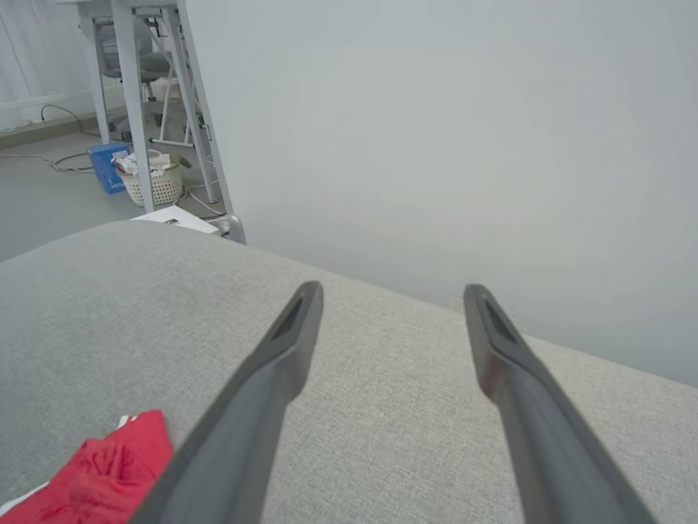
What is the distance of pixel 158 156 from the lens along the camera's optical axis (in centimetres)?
164.2

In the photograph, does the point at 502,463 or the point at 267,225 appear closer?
the point at 502,463

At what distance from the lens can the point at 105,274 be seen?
1.617 feet

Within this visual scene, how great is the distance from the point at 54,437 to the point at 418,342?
0.32 metres

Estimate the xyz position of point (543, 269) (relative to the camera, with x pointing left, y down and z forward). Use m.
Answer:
(-0.289, 0.012, 0.508)

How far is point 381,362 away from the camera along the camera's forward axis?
34.3 centimetres

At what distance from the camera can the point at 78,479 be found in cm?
20.8

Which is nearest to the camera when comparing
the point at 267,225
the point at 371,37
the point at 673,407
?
the point at 673,407

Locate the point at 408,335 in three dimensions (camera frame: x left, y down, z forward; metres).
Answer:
(-0.064, 0.079, 0.380)

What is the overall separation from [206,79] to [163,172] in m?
0.94

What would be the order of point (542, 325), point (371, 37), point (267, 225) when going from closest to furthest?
point (371, 37) → point (542, 325) → point (267, 225)

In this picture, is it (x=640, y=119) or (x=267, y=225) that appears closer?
(x=640, y=119)

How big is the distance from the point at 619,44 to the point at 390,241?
424 millimetres

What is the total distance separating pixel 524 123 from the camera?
16.98 inches

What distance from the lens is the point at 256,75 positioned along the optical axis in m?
0.65

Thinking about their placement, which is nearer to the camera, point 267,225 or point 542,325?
point 542,325

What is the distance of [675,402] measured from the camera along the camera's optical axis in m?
0.30

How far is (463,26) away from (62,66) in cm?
327.7

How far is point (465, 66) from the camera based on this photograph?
440 mm

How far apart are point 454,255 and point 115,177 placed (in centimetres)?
182.4

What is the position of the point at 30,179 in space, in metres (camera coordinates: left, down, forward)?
(1.833, -0.475, 2.135)

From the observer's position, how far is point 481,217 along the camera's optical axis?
1.732ft
